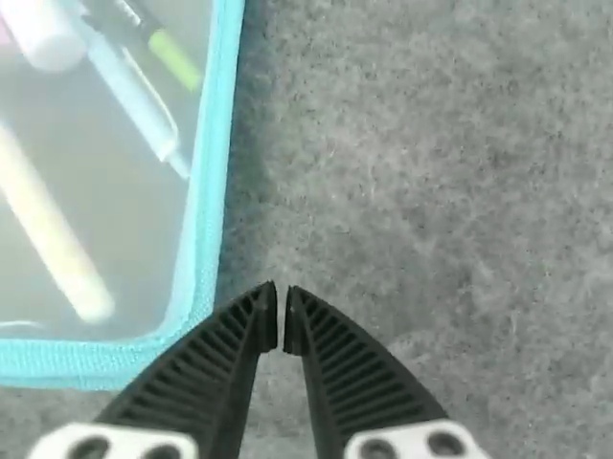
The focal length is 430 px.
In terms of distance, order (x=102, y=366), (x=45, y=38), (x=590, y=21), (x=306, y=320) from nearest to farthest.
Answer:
(x=306, y=320) → (x=102, y=366) → (x=45, y=38) → (x=590, y=21)

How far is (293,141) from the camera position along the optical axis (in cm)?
18.7

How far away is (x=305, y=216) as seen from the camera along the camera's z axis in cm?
18.5

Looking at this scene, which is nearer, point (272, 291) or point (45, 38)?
point (272, 291)

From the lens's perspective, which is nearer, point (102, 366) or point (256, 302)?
point (256, 302)

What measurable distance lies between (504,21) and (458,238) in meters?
0.10

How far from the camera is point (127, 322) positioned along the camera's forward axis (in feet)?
0.57

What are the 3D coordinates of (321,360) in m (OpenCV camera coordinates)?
(0.001, 0.030, 0.099)

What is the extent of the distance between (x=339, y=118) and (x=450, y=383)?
12.5cm

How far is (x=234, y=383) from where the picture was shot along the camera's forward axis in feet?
0.31

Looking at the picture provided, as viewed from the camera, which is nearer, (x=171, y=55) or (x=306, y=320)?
(x=306, y=320)

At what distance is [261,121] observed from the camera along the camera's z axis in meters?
0.19

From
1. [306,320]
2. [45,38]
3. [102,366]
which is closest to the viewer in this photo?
[306,320]

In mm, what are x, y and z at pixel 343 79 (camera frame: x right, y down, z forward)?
(13, -67, 193)

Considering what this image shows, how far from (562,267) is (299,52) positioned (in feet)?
0.50

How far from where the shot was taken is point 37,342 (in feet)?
0.50

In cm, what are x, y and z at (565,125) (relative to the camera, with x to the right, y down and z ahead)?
(11.6, -4.8, 20.1)

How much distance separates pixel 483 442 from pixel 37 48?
25.0 cm

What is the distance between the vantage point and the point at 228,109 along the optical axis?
0.17m

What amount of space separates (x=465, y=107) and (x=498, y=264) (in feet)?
0.24

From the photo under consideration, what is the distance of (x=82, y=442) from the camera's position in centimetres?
7.1

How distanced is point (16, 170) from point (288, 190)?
110mm

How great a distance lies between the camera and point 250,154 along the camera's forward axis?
185 millimetres
